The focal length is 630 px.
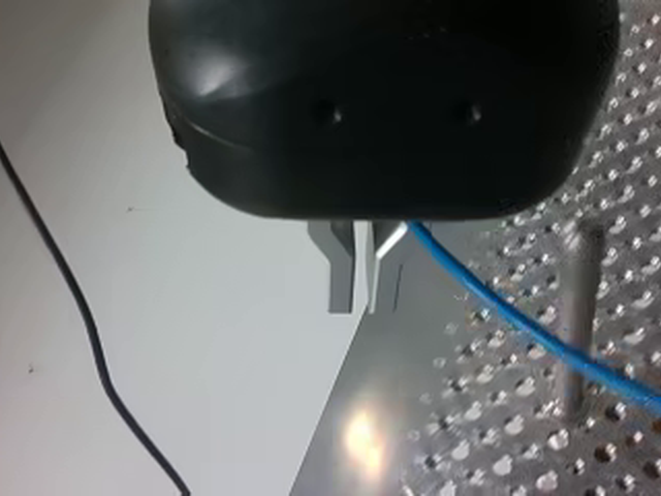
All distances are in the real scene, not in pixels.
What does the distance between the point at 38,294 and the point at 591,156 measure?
1.12m

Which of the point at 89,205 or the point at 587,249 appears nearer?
the point at 587,249

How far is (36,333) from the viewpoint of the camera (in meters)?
1.17

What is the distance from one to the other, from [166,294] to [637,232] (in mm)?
901

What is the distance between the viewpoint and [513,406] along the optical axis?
0.30 meters

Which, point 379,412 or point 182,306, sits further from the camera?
point 182,306

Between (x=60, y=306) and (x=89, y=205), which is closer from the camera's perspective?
(x=60, y=306)

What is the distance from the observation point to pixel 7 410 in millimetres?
1109

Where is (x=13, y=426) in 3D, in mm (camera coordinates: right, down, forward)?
(-558, 315, 1087)

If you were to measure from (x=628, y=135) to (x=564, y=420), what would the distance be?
16.9 centimetres

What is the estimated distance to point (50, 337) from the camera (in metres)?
1.15

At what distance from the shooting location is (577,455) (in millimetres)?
284

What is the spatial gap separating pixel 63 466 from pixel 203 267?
0.40 meters

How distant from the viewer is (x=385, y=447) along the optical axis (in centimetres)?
31.0

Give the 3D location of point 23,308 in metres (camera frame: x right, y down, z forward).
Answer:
(-0.596, 0.118, 1.206)

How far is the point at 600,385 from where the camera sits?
29.6 centimetres

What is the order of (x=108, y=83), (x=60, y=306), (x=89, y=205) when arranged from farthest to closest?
(x=108, y=83) > (x=89, y=205) > (x=60, y=306)

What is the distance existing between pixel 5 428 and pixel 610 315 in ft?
3.59

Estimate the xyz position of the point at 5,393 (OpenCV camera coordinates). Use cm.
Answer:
(-59.3, 26.6, 112.7)

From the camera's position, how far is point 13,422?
1.09 meters

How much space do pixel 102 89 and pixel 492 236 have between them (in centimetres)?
134.2

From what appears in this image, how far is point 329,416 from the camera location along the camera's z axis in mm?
326

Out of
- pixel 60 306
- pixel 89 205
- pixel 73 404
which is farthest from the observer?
pixel 89 205
